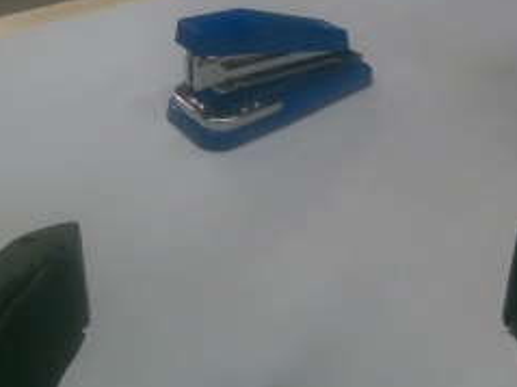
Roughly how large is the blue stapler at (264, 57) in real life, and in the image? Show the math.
Real size ≈ 10.9 cm
Edge pixels: (172, 99), (336, 26)
Size in pixels = sqrt((336 - 172)^2 + (99 - 26)^2) = 180 px
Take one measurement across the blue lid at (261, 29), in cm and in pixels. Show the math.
Real size ≈ 2.3 cm
Edge pixels: (261, 11), (261, 52)
Size in pixels = 52 - 11 = 41 px
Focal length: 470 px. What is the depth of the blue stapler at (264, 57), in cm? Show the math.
Distance from the camera = focal length * real size / size in pixels = 470 * 10.9 / 180 = 28.5 cm
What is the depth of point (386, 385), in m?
0.160
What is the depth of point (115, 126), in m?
0.273
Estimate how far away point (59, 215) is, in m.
0.219
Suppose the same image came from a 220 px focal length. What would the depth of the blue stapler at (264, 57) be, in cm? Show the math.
Distance from the camera = focal length * real size / size in pixels = 220 * 10.9 / 180 = 13.3 cm
